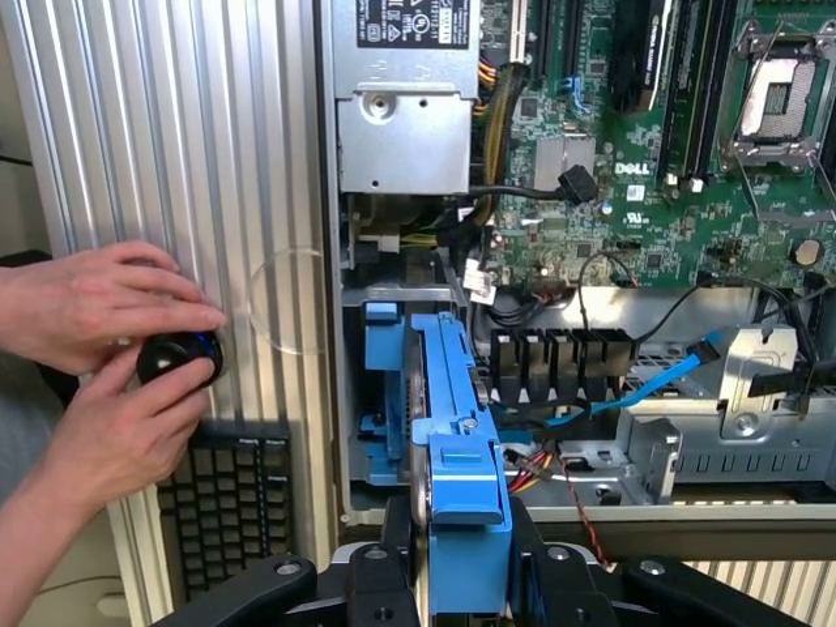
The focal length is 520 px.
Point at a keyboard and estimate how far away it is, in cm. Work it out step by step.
Location: (234, 503)
Edges: (160, 518), (291, 510)
Size in the image = √((291 - 160)² + (518 - 510)²) = 131 px
Real size ≈ 12.1 cm
Distance from the camera = focal length × real size / size in the image = 520 × 12.1 / 131 = 48.0 cm
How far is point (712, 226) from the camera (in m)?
0.408
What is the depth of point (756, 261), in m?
0.419
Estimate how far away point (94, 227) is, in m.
0.423
